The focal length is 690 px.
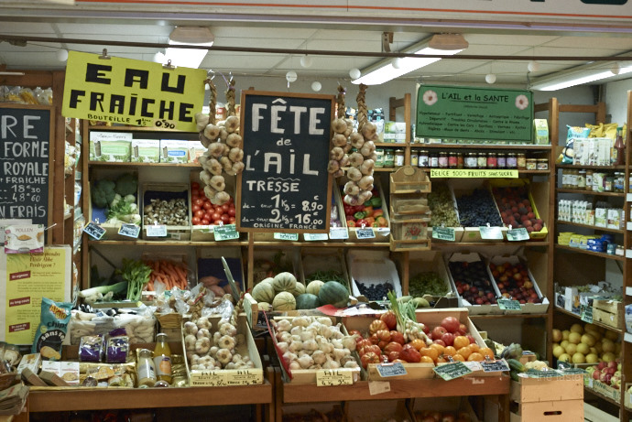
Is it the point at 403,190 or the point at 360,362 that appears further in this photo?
the point at 403,190

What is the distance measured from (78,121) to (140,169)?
103 centimetres

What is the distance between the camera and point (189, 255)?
7.10 m

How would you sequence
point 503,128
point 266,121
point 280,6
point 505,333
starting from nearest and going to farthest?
1. point 280,6
2. point 266,121
3. point 503,128
4. point 505,333

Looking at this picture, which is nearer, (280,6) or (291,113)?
(280,6)

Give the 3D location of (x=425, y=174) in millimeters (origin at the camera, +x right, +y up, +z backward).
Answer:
(1019, 341, -6398)

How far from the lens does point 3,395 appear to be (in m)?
3.10

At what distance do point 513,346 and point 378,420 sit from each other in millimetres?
895

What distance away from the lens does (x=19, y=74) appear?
409 cm

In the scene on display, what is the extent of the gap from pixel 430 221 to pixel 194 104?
12.5ft

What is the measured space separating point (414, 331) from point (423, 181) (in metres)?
2.72

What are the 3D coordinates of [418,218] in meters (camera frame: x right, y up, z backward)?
(0.96, -0.07, -6.46)

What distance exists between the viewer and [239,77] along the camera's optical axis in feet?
24.1

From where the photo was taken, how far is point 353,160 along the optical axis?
3602mm

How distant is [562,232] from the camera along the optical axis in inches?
291

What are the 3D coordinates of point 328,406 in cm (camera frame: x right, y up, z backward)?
(7, -116, -407)

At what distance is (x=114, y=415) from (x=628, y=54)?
16.5 ft

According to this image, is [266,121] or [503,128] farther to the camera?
[503,128]

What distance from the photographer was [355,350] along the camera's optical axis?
380 centimetres

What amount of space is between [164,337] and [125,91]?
142 cm

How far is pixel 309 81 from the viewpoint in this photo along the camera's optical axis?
24.3ft

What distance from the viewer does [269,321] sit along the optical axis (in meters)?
3.98

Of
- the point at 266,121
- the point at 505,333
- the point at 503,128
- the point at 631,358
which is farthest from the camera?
the point at 505,333
